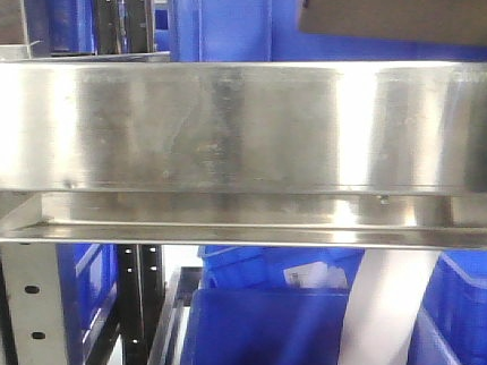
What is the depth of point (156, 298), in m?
1.301
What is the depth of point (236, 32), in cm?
54.2
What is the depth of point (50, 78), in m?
0.294
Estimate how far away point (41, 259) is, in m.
0.481
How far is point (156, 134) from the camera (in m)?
0.298
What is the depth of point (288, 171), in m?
0.297
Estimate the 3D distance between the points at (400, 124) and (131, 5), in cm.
87.0
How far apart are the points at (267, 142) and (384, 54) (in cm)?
29.5
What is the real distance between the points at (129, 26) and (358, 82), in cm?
85.6
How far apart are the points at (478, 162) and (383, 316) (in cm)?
60.8
